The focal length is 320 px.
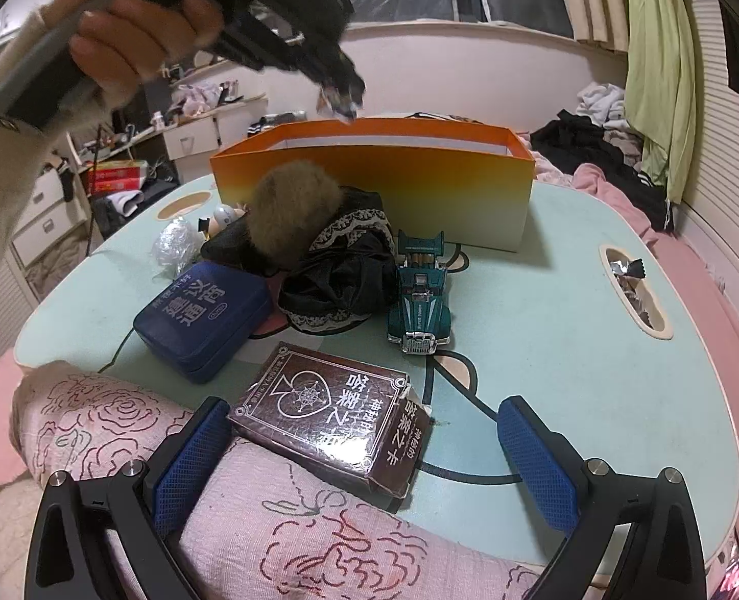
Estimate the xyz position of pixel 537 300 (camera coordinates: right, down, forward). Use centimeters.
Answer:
(9.6, -0.1, 15.9)

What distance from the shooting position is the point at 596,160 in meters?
0.783

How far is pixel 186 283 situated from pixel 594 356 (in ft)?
0.731

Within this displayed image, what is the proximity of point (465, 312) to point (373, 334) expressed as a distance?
49 mm

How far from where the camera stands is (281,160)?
19.3cm

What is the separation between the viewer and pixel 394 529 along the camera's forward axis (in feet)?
0.224

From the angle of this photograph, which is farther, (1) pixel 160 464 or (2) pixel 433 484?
(2) pixel 433 484

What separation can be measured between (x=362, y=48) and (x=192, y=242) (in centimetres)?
151.9

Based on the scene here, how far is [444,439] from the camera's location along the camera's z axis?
0.104 meters

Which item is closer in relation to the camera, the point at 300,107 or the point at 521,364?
the point at 521,364

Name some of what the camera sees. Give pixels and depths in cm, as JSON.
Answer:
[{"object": "pink rose-patterned cloth", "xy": [212, 514], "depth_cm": 5.8}, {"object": "mint table", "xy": [544, 330], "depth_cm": 14.1}, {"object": "blue tin", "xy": [201, 310], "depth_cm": 13.9}, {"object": "teal toy car", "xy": [419, 290], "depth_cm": 13.9}, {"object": "crumpled plastic wrapper", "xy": [173, 239], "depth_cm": 20.0}, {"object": "brown card box", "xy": [329, 417], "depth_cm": 9.0}]

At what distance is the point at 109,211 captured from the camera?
1168 mm

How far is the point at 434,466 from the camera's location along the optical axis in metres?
0.096

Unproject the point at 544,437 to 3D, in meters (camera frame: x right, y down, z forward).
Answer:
(0.050, 0.038, 0.072)

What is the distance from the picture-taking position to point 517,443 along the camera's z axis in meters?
0.085

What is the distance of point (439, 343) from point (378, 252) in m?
0.051

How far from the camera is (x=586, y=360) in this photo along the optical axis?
0.123 m
